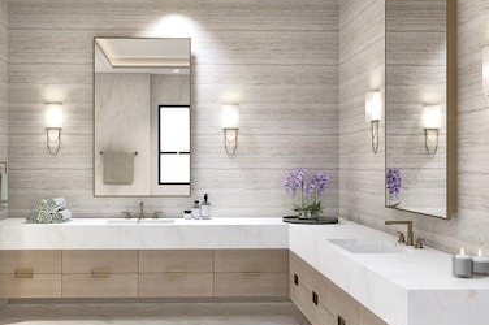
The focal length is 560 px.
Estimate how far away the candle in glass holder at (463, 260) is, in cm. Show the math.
Opposite edges: (461, 246), (461, 278)
Real span ≈ 13.0 cm
Span in the image = 278 - 246 = 32 px
Depth = focal length * real span / span in the image = 560 * 13.0 / 32 = 227.5 cm
